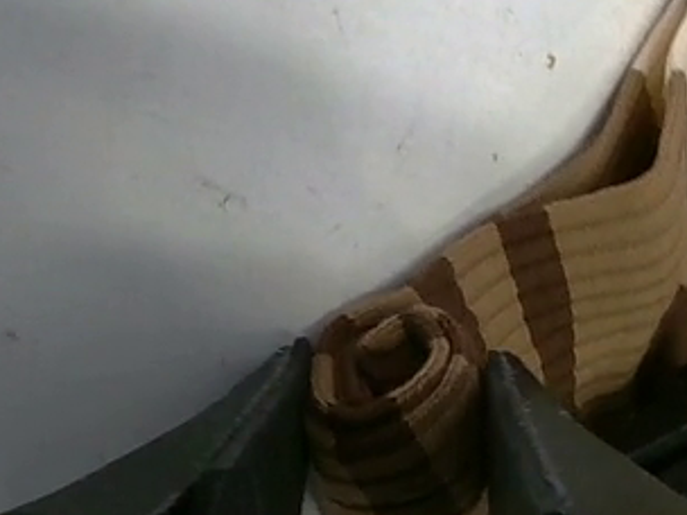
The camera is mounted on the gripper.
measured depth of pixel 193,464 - 9.4 cm
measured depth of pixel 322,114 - 14.3 cm
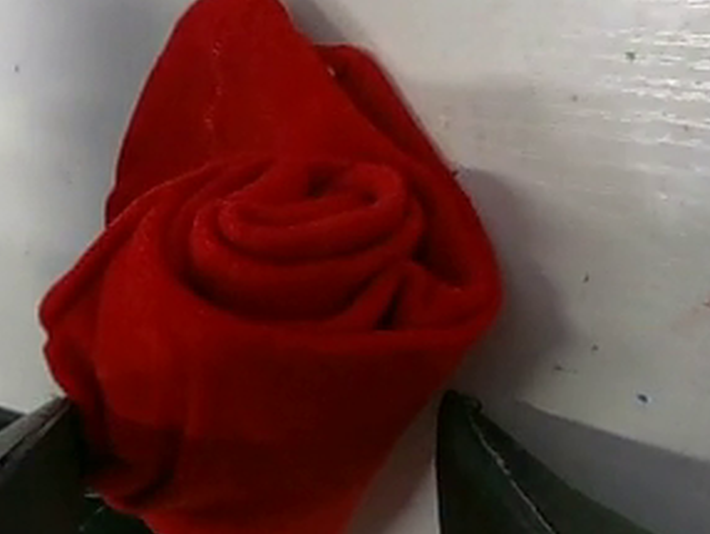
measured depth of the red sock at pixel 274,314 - 12.6 cm
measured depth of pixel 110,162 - 21.6 cm
